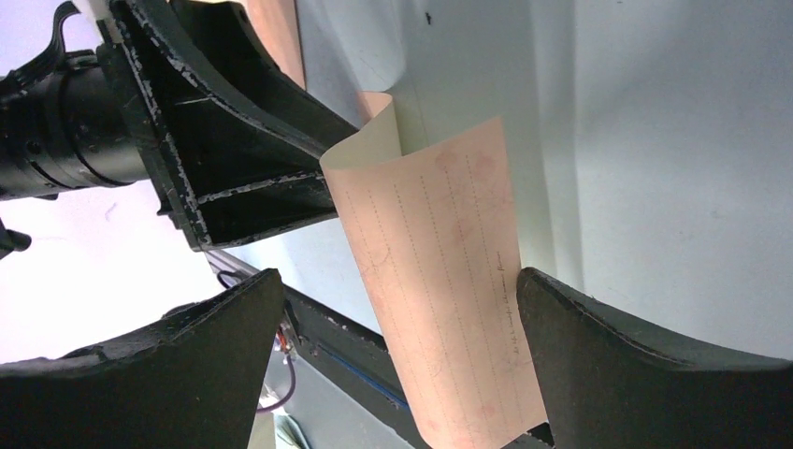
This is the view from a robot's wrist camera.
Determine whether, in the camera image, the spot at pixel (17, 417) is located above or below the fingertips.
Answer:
below
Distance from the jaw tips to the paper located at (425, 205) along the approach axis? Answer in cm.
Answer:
0.6 cm
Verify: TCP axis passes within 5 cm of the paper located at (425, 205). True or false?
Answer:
true
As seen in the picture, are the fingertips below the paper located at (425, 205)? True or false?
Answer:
true
